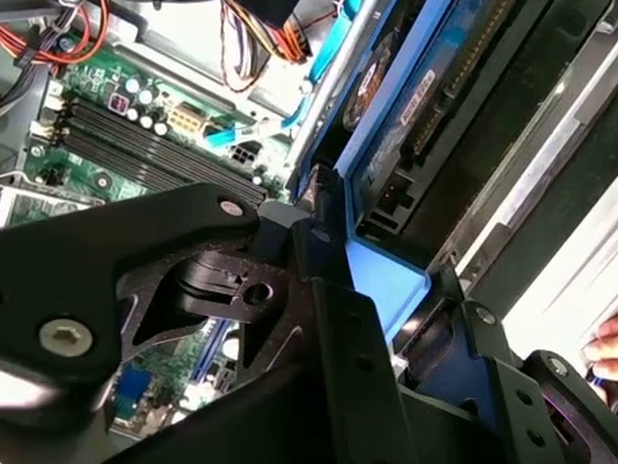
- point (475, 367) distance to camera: 10.2 centimetres
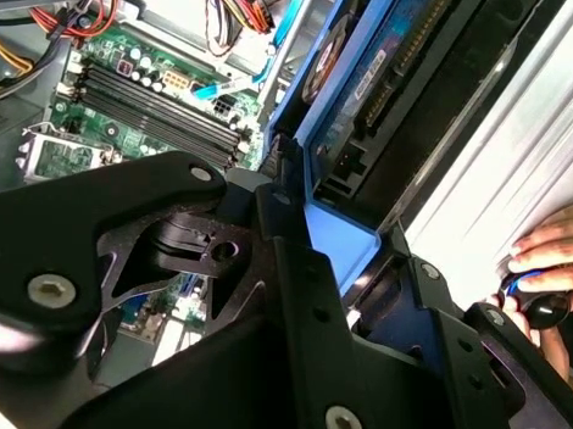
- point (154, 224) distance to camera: 10.4 centimetres
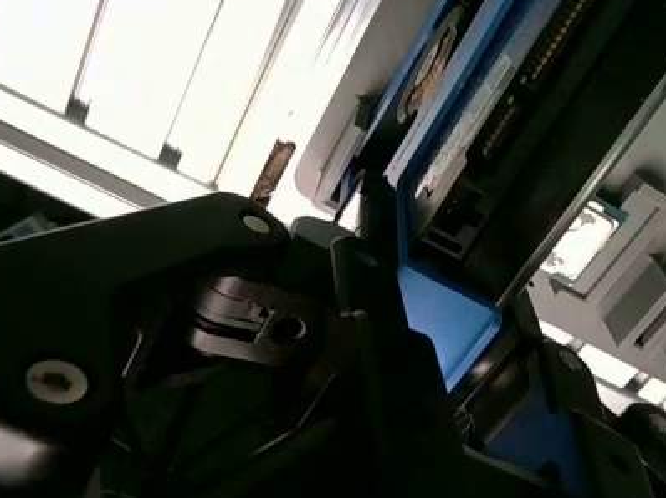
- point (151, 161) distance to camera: 28.1 centimetres
